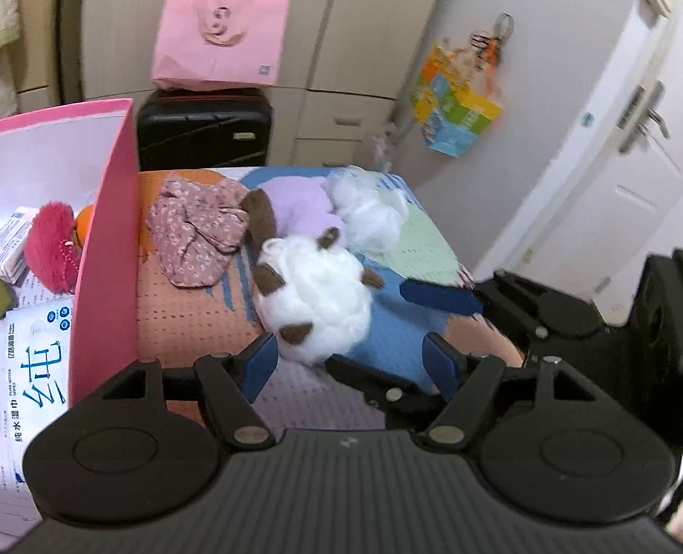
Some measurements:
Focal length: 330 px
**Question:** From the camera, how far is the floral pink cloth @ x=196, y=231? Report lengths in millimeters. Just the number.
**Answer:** 231

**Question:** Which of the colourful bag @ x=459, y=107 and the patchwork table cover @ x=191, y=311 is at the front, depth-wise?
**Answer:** patchwork table cover

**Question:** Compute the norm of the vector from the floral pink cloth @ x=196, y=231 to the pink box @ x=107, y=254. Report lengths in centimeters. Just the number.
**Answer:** 9.7

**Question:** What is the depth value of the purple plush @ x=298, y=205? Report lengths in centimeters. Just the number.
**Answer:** 27.0

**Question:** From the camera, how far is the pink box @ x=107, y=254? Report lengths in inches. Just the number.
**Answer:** 5.4

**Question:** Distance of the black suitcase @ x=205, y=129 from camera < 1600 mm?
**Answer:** yep

